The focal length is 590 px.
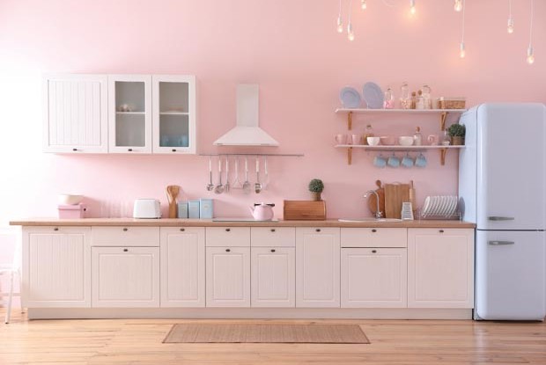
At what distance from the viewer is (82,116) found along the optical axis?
4855mm

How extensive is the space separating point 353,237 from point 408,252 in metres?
0.45

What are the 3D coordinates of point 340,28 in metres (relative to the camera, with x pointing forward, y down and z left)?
(4.14, -1.08, -0.47)

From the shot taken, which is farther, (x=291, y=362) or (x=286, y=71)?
(x=286, y=71)

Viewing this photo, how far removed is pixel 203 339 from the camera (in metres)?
4.12

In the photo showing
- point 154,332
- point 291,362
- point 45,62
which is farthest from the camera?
point 45,62

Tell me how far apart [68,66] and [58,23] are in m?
0.38

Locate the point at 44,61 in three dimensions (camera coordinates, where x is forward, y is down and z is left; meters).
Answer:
(5.14, -1.06, 1.98)

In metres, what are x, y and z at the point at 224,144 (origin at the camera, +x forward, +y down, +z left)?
(4.90, -0.31, 0.40)

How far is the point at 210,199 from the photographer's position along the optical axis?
5.18 meters

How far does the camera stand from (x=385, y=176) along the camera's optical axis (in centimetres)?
524

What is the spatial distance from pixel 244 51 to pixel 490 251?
2.65 m

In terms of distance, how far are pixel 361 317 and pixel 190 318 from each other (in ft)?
4.50

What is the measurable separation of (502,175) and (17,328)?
3903 mm

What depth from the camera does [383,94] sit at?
16.9ft

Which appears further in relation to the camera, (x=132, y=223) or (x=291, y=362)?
(x=132, y=223)

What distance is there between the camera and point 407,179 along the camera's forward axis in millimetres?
5246

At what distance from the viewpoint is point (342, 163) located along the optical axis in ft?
17.2

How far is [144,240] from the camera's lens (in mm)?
4680

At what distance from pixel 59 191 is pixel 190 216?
3.89 ft

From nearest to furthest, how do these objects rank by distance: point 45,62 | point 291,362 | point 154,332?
point 291,362
point 154,332
point 45,62

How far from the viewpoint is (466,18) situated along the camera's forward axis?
5.23 meters

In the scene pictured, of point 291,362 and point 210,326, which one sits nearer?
point 291,362
